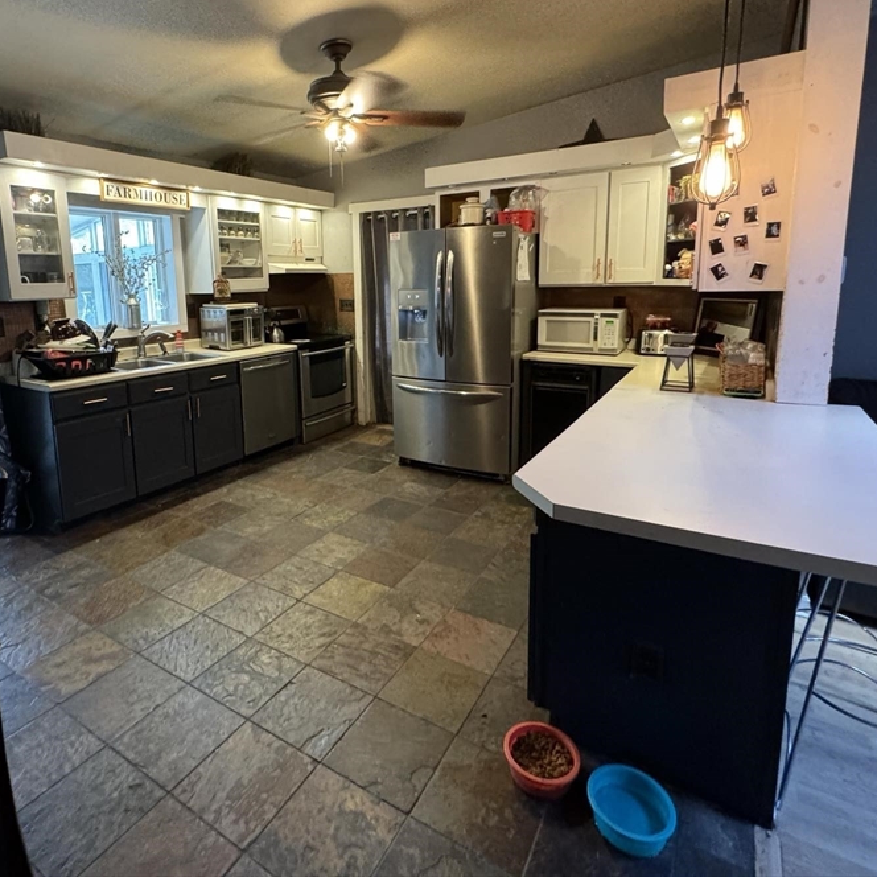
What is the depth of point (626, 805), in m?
1.356
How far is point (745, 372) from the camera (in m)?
2.219
